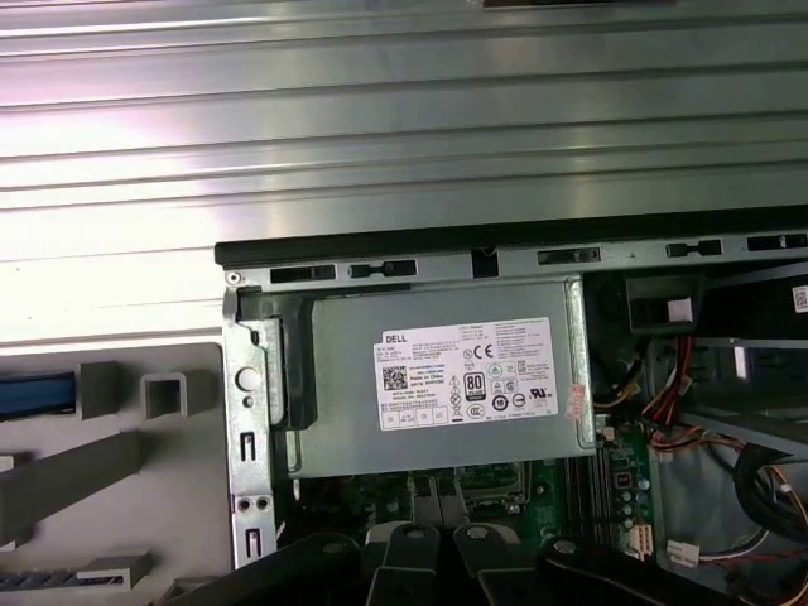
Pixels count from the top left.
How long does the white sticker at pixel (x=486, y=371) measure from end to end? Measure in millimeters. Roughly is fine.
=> About 76mm.
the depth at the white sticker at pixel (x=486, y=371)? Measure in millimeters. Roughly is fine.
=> About 216mm.
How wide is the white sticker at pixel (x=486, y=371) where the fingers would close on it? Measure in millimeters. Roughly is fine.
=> About 42mm.
